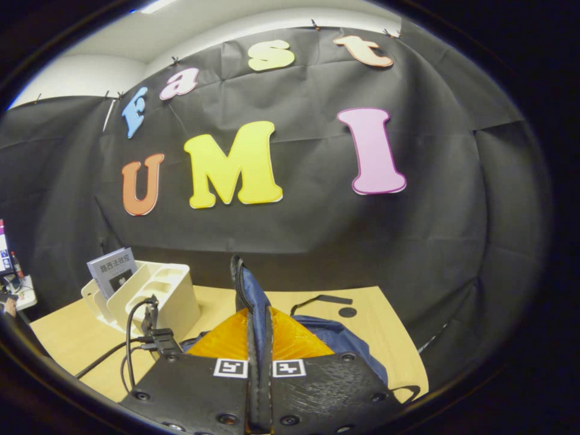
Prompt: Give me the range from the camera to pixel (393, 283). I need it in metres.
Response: Depth: 0.591 m.

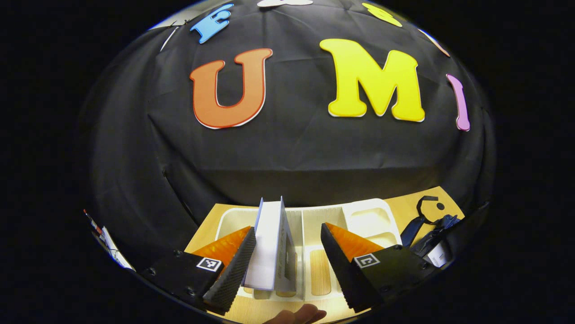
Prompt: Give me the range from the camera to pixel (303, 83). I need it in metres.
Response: Depth: 0.329 m.

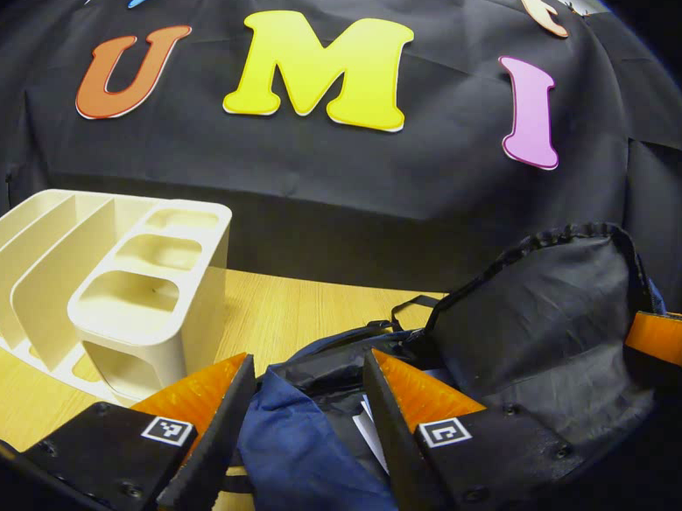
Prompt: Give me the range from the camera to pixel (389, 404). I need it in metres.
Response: Depth: 0.094 m.

